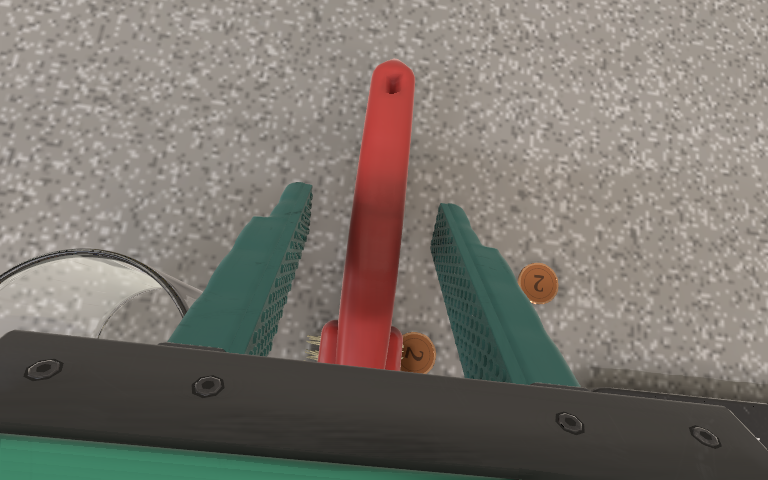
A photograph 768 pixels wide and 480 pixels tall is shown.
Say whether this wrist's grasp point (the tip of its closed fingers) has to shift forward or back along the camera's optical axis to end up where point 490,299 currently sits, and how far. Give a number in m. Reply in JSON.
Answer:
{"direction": "back", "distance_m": 0.078}

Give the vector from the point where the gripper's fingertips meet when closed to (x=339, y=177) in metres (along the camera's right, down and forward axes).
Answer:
(-0.021, -0.027, 0.058)

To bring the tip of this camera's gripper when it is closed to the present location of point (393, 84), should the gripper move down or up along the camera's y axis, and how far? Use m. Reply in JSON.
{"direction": "up", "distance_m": 0.061}

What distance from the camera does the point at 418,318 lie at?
10.03 inches

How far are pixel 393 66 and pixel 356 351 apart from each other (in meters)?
0.13

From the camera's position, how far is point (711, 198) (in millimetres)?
290

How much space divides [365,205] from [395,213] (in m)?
0.01

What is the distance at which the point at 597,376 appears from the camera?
0.851 ft

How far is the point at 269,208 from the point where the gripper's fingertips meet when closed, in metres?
0.08

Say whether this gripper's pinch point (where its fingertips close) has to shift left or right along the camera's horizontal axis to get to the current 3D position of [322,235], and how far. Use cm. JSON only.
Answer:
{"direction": "left", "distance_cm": 3.0}

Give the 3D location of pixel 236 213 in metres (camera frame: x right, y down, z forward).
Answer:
(-0.084, -0.015, 0.255)

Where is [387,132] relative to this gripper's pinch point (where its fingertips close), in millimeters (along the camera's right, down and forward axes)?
(6, -36, -14)

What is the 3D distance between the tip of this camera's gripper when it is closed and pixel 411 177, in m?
0.07

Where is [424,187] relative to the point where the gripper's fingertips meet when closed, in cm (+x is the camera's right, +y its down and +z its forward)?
(2.9, -2.1, 6.2)

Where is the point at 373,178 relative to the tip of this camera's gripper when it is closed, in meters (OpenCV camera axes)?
(0.000, -0.016, -0.017)

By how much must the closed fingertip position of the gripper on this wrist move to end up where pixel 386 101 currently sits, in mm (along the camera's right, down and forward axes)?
(6, -50, -12)

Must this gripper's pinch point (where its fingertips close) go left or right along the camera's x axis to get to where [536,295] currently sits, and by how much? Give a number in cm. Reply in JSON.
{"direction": "right", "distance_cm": 9.4}

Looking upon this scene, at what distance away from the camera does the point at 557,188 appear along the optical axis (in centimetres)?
27.9

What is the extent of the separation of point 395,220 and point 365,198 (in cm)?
1.6

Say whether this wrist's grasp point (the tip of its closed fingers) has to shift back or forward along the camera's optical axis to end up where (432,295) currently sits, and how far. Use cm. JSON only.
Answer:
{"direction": "forward", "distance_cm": 5.0}
